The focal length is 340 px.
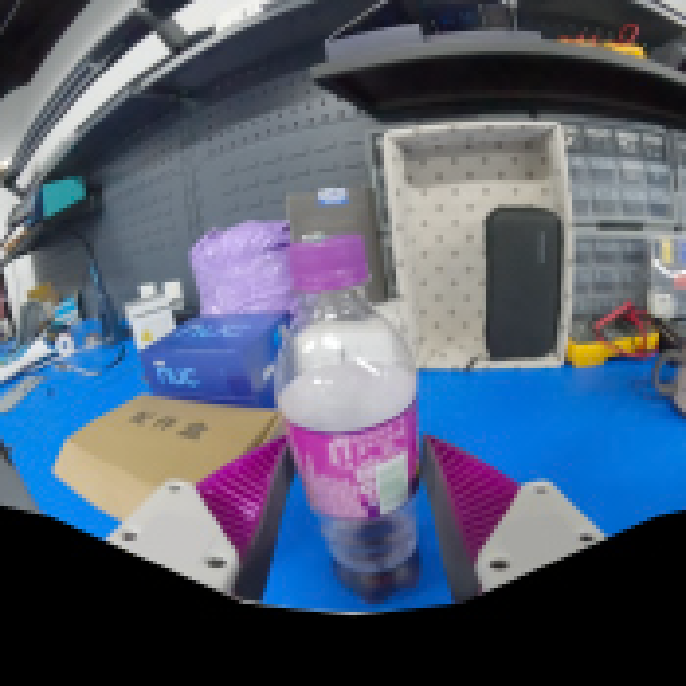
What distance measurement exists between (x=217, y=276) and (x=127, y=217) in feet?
2.340

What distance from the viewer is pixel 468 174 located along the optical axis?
438mm

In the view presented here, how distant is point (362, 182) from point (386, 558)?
0.681 metres

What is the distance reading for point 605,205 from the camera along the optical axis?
38.9cm

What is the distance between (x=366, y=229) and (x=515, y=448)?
365mm

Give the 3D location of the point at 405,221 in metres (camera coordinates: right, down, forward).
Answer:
(0.092, -0.177, 0.476)

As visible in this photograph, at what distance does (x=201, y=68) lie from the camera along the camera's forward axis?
566mm

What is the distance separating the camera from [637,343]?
1.206 ft

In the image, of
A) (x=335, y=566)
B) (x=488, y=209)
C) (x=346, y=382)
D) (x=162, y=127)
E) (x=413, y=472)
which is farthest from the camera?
(x=162, y=127)

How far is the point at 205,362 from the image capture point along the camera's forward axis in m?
0.417

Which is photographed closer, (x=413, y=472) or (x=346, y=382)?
(x=346, y=382)

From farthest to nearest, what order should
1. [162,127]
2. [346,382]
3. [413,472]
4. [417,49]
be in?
[162,127] > [417,49] > [413,472] > [346,382]

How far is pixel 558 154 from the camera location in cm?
32.8

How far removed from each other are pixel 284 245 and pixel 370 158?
0.202 m

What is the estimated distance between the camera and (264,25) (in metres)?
0.431

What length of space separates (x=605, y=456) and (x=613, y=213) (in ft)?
1.261

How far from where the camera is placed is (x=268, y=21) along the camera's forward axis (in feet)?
1.371

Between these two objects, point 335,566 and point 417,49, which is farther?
point 417,49

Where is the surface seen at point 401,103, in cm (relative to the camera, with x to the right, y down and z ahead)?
(11.4, -46.5, 54.6)

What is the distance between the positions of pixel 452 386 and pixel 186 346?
14.59 inches

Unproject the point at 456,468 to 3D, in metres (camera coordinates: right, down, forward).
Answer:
(0.043, 0.050, 0.122)

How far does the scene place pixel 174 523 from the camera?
0.265 ft

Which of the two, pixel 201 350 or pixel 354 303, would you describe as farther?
pixel 201 350
